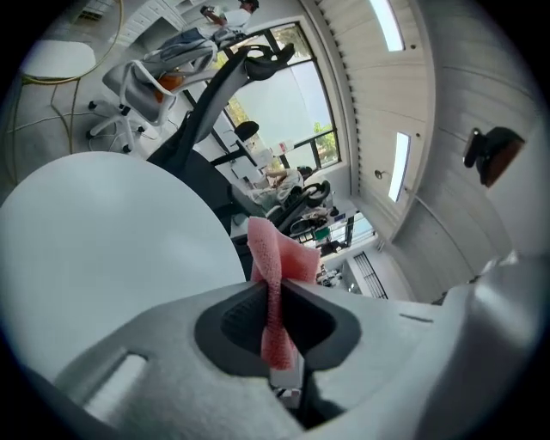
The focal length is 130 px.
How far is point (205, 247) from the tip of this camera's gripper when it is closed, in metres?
0.245

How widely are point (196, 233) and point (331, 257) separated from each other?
5.599 metres

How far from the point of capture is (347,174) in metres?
3.357

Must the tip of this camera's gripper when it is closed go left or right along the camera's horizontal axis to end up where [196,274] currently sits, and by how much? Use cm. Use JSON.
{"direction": "left", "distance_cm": 16.6}

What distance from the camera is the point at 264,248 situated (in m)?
0.108

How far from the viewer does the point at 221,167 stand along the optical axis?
7.136 ft

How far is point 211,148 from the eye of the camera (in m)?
2.062

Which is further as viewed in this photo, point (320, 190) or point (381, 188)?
point (381, 188)

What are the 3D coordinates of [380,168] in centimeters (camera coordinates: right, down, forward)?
(234.5, -107.8, 229.3)

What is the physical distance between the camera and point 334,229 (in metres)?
4.686

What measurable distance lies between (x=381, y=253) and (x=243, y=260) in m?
6.567

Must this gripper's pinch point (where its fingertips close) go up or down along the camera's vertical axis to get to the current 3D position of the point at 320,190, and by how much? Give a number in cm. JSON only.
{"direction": "up", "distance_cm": 22.1}

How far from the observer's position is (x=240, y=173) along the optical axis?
264.1cm

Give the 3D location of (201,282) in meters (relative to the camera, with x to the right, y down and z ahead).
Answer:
(-0.150, 0.136, 0.230)

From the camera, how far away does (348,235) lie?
4932mm

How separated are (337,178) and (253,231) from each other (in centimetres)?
391.4

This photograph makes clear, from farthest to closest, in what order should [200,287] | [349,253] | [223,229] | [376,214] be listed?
[349,253]
[376,214]
[223,229]
[200,287]

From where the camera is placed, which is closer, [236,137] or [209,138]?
[209,138]

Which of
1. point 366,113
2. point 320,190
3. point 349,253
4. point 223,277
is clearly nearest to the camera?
point 223,277

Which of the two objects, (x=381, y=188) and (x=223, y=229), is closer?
(x=223, y=229)

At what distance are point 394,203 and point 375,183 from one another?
2.350 feet

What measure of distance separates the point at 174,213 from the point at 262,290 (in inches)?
9.82

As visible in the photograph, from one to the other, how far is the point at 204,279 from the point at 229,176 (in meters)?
2.417

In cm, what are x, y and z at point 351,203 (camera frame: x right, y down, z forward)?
(259.6, -45.4, 399.0)

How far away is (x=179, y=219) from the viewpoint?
0.239 metres

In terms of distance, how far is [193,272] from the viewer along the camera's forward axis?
8.78 inches

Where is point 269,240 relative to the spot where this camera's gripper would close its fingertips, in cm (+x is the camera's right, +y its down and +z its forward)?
(-1.2, -3.3, 0.2)
